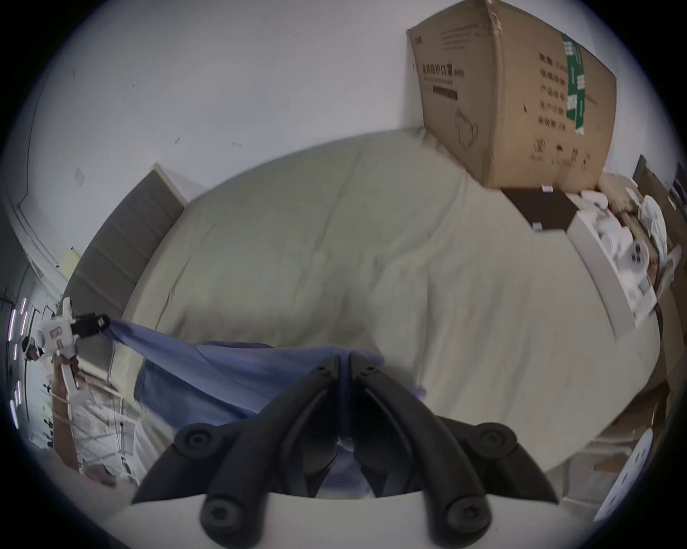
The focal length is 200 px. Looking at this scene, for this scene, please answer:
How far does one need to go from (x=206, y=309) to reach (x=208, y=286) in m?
0.075

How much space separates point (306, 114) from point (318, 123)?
0.072m

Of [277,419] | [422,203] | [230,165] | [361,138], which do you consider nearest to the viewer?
[277,419]

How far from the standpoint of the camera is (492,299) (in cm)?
26.1

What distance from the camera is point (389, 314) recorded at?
29.7 cm

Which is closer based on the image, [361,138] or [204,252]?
[204,252]

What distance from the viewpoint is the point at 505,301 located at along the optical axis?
0.251 meters

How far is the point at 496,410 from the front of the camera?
0.173 metres

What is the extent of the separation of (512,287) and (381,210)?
311 mm

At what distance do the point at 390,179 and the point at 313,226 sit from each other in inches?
9.85

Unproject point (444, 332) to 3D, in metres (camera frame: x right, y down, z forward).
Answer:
(0.144, 0.082, 0.258)

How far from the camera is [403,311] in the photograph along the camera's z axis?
294 millimetres

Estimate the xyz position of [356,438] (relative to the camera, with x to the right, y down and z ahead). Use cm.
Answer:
(0.7, 8.0, 7.9)

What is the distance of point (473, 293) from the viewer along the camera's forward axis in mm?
276

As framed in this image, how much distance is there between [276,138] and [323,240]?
2.580ft

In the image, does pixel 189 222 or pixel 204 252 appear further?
pixel 189 222

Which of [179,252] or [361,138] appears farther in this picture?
[361,138]

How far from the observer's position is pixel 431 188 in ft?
1.464

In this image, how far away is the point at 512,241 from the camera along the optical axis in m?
0.305

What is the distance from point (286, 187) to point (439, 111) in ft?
2.070

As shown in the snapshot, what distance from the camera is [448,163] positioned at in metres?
0.504

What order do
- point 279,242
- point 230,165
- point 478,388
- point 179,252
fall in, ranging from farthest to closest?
point 230,165, point 179,252, point 279,242, point 478,388

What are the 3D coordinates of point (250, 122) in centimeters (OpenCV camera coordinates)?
(-45.6, -75.1, 74.4)
